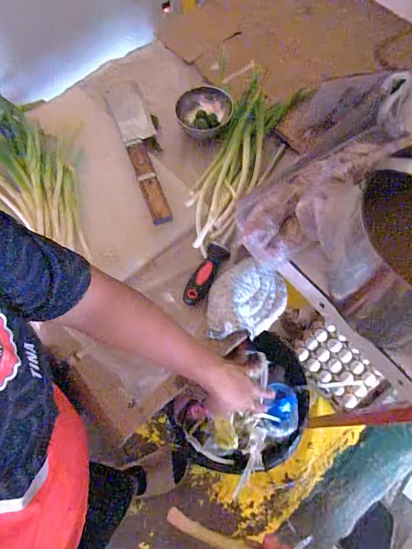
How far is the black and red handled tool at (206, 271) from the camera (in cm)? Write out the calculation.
Edge pixels: (221, 246), (187, 305)
Real size across the line of sight ≈ 11.6 cm
Size in the image = √((221 - 187)² + (305 - 246)²) = 68 px
Focal length ≈ 370 px
Distance = focal length × real size / size in the image = 370 × 11.6 / 68 = 63.1 cm
